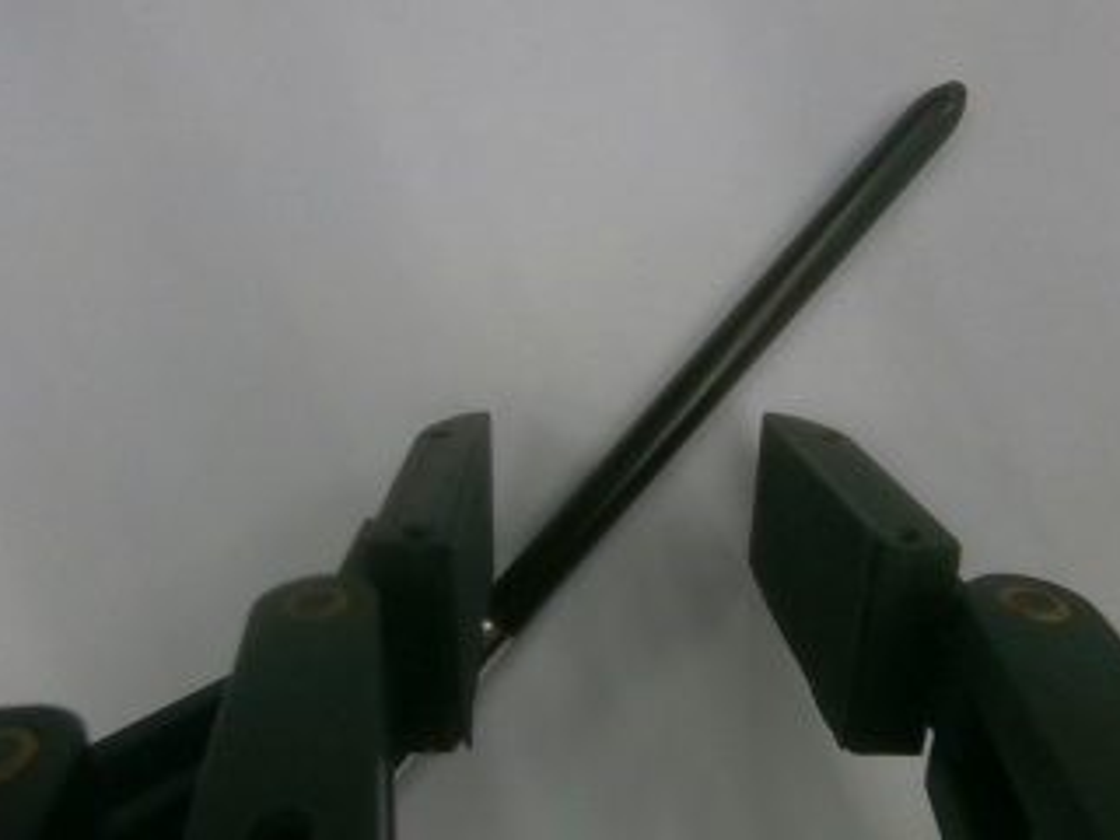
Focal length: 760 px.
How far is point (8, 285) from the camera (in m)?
0.115
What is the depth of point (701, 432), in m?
0.111
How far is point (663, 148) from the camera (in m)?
0.113
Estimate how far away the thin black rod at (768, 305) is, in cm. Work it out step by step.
Actual size ≈ 10.1 cm
Edges: (495, 621), (958, 86)
Size in the image = √((958 − 495)² + (621 − 86)²) = 708 px
Depth = focal length × actual size / size in the image = 760 × 10.1 / 708 = 10.8 cm
